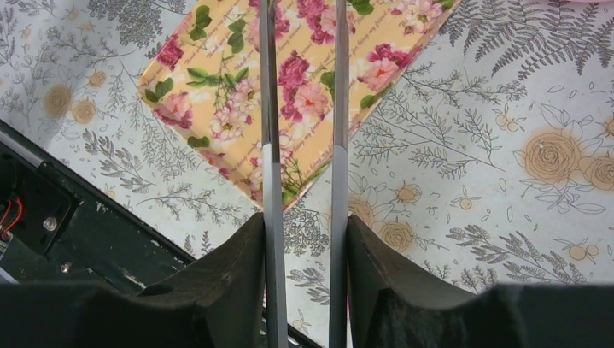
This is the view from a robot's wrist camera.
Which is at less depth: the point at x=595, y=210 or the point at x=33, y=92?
the point at x=595, y=210
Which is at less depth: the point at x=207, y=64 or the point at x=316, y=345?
the point at x=316, y=345
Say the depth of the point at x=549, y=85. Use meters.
0.305 meters
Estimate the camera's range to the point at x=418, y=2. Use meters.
0.336 meters
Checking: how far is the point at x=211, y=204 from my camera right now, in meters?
0.358 meters
